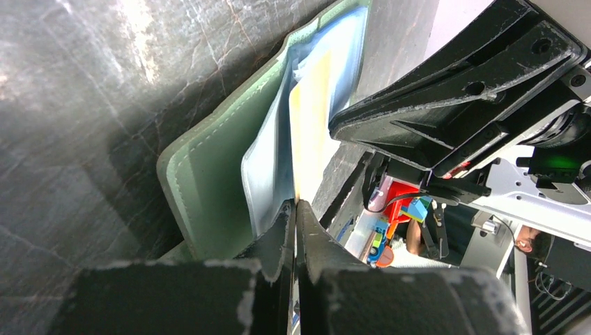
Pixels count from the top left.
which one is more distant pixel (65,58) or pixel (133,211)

Pixel (133,211).

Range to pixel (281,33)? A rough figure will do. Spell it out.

Twelve centimetres.

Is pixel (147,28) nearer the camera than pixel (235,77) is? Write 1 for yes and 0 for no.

1

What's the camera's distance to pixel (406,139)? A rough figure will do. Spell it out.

Twenty centimetres.

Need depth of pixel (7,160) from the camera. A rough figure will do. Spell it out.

Five centimetres.

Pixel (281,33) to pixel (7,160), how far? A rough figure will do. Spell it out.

Nine centimetres.

